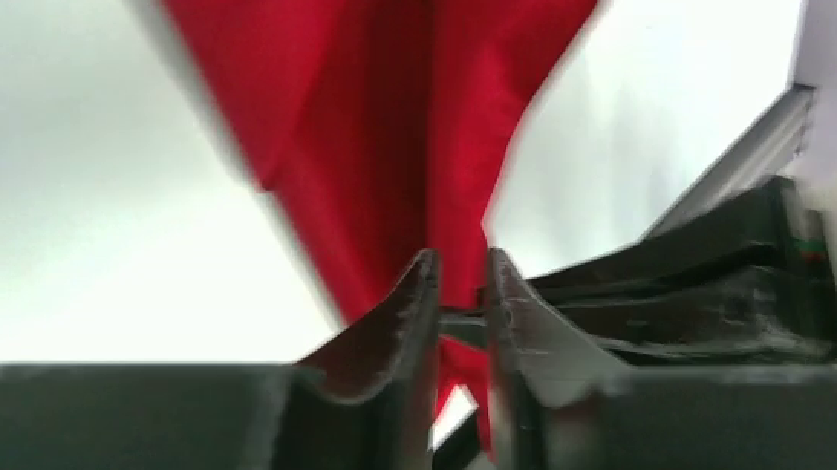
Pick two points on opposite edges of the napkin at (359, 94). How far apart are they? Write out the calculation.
Actual size ≈ 10.9 cm
Edge pixels: (234, 136), (587, 19)
Apparent size = √((587 - 234)² + (136 - 19)²) = 372 px
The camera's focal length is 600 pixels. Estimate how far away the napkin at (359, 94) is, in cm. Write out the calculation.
Depth = focal length · actual size / apparent size = 600 · 10.9 / 372 = 17.6 cm
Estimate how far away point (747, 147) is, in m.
0.560
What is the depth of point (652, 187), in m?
0.433
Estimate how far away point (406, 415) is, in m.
0.068
